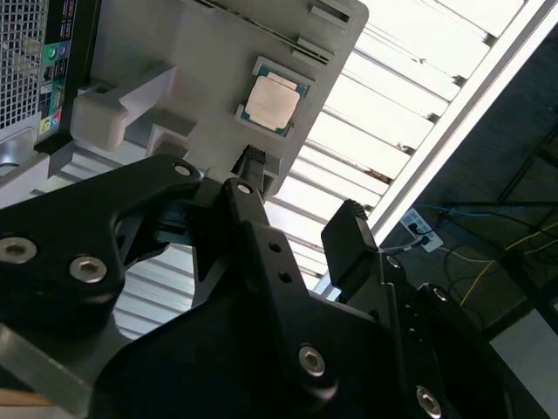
The segment joining point x=556, y=213 and the slatted table at pixel x=410, y=97 has a length of 1.336 m.
The slatted table at pixel x=410, y=97 appears at a camera distance of 0.337 m.
Point x=133, y=71 lies at a distance from point x=144, y=345 of about 0.327 m.
The depth at point x=292, y=192 is 0.396 m.
The z-distance from the camera to point x=144, y=345 is 0.061 m.
The camera is separated from point x=308, y=115 by 0.340 m.
